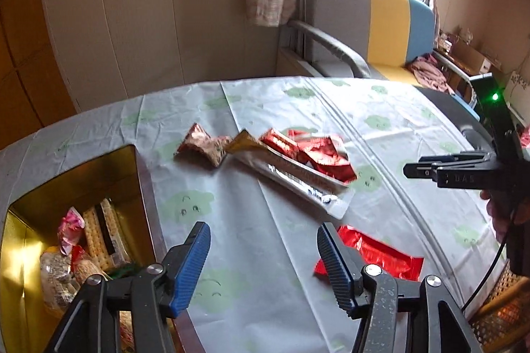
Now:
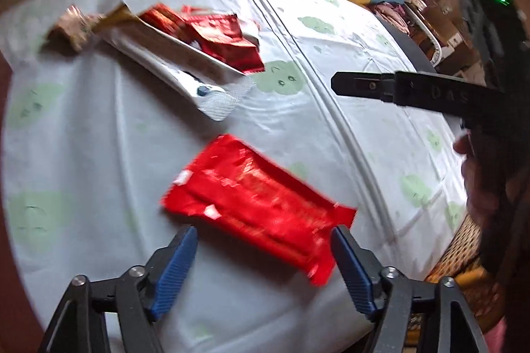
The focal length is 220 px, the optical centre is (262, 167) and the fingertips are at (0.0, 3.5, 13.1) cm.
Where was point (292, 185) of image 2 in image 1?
[385, 249]
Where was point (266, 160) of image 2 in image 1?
[369, 237]
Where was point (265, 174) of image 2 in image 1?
[370, 246]
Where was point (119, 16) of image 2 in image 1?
[245, 141]
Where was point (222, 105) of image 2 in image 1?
[341, 208]
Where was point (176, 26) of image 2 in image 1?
[294, 152]
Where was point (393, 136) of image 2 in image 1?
[444, 202]
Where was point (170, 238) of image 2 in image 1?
[321, 290]
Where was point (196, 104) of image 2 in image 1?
[325, 210]
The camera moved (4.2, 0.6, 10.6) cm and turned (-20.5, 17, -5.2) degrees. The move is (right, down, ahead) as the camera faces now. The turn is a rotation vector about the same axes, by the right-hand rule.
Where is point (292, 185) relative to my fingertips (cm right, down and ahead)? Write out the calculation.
In image 1: (385, 249)
Lens distortion: too large to triangulate
Depth by eye: about 14.3 cm
Right of the camera = (x - centre x) * depth / focal length = (292 - 262) * 14.3 / 220 = 1.9 cm
Down from the camera = (y - centre y) * depth / focal length = (185 - 167) * 14.3 / 220 = 1.2 cm
Offset = (right, down, depth) - fingertips = (1.9, 1.2, 14.3) - (0.0, 3.5, 13.1) = (1.9, -2.3, 1.2) cm
Would the fingertips close on that exact spot? no
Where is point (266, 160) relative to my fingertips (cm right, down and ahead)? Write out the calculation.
In image 1: (369, 237)
Lens distortion: too large to triangulate
Depth by eye: about 14.1 cm
Right of the camera = (x - centre x) * depth / focal length = (266 - 262) * 14.1 / 220 = 0.3 cm
Down from the camera = (y - centre y) * depth / focal length = (160 - 167) * 14.1 / 220 = -0.4 cm
Offset = (right, down, depth) - fingertips = (0.3, -0.4, 14.1) - (0.0, 3.5, 13.1) = (0.3, -3.9, 1.0) cm
Would the fingertips close on that exact spot? no
